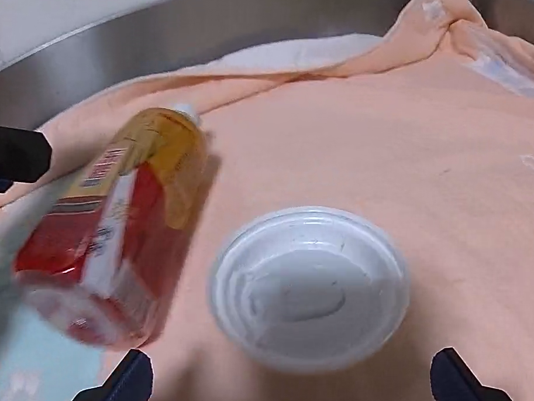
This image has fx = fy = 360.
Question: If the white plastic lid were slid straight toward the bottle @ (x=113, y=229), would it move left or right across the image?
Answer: left

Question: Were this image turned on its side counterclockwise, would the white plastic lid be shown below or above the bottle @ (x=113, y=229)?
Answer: above

